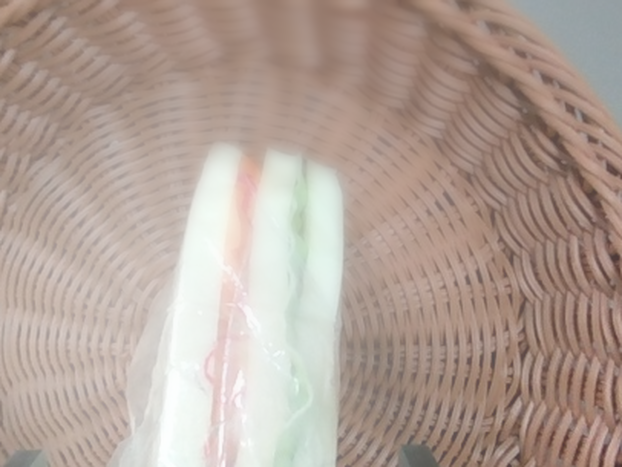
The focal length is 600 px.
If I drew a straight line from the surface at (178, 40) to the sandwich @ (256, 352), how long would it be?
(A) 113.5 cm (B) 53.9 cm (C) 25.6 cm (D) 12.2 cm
(D) 12.2 cm
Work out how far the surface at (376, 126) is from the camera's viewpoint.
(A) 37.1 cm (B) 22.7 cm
(B) 22.7 cm
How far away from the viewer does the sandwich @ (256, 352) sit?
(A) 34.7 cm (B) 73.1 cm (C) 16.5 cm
(C) 16.5 cm
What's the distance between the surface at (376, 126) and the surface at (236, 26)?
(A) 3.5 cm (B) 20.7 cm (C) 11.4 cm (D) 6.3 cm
(D) 6.3 cm
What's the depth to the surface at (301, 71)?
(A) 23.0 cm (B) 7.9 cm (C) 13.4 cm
(A) 23.0 cm
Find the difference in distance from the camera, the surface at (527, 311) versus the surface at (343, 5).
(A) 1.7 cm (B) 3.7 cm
(B) 3.7 cm
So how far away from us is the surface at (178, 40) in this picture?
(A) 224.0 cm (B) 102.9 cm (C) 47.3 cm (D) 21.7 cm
(D) 21.7 cm
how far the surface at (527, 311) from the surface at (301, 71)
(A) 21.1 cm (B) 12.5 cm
(B) 12.5 cm
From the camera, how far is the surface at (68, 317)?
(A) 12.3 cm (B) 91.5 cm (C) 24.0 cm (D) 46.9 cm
(C) 24.0 cm
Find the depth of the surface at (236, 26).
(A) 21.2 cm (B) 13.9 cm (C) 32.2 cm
(A) 21.2 cm
